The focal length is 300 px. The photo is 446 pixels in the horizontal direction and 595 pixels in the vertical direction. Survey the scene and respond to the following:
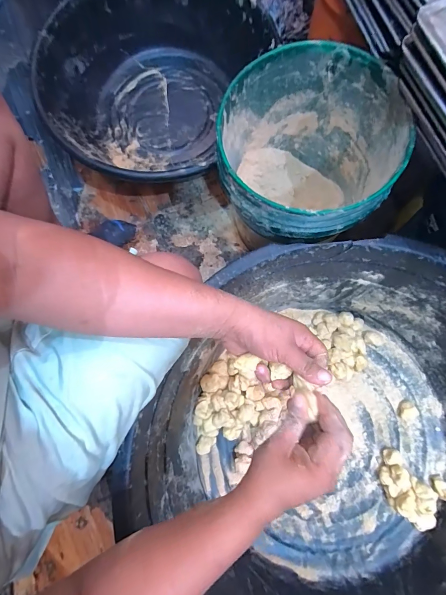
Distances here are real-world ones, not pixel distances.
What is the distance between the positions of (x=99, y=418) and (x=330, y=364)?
486 millimetres

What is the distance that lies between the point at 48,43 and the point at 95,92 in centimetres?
15.8

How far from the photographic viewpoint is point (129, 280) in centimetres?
27.8

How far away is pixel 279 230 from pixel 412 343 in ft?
1.350

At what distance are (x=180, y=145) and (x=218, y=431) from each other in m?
0.721

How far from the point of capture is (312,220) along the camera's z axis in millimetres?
444

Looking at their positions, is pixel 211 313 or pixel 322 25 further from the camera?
pixel 322 25

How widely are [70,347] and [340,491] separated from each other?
2.020 feet

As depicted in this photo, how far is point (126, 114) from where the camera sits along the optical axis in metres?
0.833

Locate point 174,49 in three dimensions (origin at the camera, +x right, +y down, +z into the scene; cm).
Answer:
(-13.8, -69.9, 84.1)

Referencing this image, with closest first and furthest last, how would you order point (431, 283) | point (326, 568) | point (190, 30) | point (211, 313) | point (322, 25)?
point (211, 313), point (431, 283), point (326, 568), point (322, 25), point (190, 30)

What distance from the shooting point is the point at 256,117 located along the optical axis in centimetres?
58.0

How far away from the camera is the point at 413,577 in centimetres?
55.2

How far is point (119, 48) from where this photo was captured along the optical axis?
83.1cm

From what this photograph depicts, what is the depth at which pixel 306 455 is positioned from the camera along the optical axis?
28.2 centimetres

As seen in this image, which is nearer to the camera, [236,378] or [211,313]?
[211,313]

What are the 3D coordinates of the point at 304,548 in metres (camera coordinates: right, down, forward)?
(0.165, 0.509, 0.605)

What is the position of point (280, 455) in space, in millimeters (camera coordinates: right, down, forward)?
(55, 152, 287)

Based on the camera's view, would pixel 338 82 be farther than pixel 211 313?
Yes

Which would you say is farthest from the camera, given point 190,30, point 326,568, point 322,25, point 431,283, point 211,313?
point 190,30

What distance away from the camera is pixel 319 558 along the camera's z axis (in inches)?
23.64

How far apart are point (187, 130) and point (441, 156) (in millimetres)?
620

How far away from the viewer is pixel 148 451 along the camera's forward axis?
45.6cm
